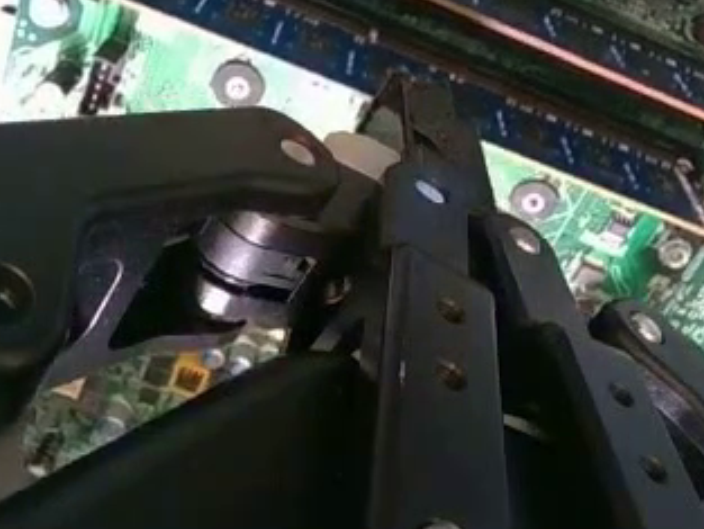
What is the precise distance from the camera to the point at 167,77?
7.81 inches

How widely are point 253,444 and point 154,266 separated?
3.6 centimetres

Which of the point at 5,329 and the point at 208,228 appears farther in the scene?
the point at 208,228

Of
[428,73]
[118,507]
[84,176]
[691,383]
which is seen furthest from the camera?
[428,73]

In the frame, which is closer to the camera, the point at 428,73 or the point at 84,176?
the point at 84,176

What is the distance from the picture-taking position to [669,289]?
0.225m

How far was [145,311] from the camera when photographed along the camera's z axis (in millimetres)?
103

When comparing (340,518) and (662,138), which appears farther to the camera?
(662,138)

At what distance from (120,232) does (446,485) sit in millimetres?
41

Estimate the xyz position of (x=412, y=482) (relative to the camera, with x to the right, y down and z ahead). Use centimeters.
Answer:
(0.5, 1.6, 6.9)

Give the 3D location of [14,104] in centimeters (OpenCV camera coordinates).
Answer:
(-7.7, -3.7, 20.4)

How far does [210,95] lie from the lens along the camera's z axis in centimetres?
20.0

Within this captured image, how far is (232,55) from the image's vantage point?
0.194 metres

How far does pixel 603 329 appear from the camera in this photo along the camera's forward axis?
0.115 m

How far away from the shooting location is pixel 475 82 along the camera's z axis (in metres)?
0.182

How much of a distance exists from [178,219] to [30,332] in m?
0.029

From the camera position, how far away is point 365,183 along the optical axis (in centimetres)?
12.1

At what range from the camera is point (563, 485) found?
0.285 feet

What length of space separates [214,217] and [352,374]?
0.028 metres

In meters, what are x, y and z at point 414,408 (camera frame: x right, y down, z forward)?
(0.005, 0.012, 0.077)

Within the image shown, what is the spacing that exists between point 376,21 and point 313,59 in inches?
0.93

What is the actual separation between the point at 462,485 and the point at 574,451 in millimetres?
20

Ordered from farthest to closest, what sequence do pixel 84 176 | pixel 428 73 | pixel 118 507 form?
1. pixel 428 73
2. pixel 84 176
3. pixel 118 507
